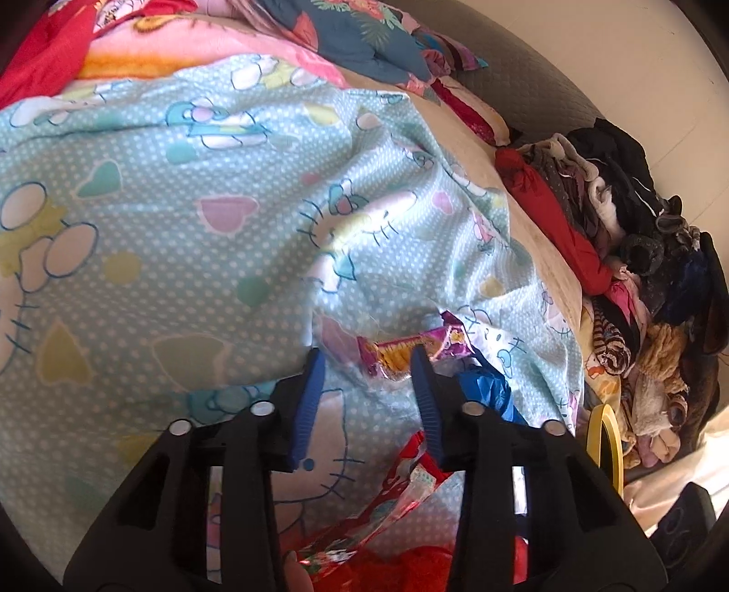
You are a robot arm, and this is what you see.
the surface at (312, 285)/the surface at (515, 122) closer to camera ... the surface at (312, 285)
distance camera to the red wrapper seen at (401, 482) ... 10.6 cm
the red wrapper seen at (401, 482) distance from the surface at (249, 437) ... 8.1 cm
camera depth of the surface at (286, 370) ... 10.6 cm
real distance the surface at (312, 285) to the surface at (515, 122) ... 146.2 cm
